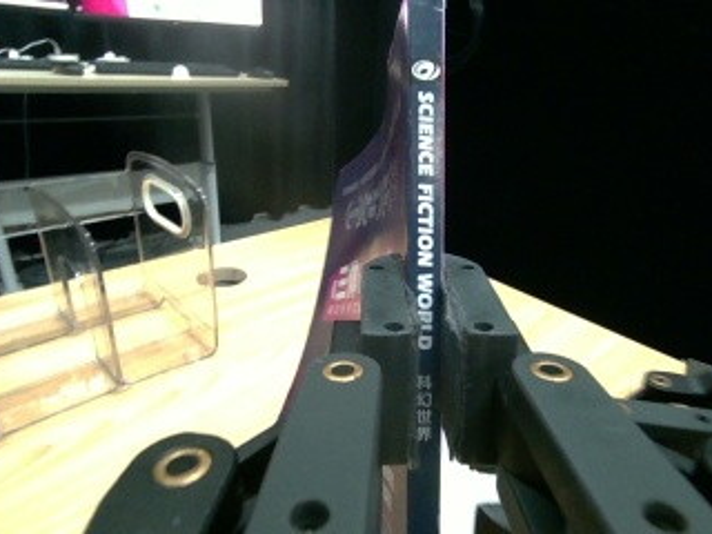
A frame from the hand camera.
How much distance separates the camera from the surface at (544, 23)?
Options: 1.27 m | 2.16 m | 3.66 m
1.27 m
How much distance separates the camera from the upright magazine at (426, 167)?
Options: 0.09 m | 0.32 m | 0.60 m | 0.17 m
0.09 m
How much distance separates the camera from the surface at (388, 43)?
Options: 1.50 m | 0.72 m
1.50 m
